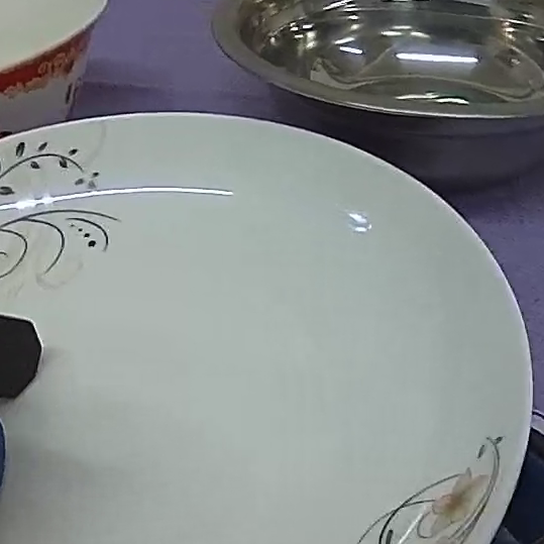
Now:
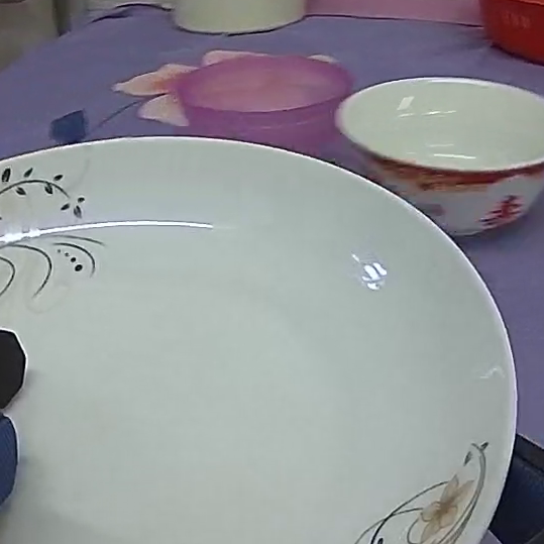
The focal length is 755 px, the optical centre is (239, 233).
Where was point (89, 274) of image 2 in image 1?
moved
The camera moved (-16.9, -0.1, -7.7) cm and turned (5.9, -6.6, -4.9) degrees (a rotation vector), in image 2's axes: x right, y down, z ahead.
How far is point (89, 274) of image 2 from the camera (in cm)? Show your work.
Match in image 1: it moved, so can't triangulate
Estimated depth ≈ 17.7 cm
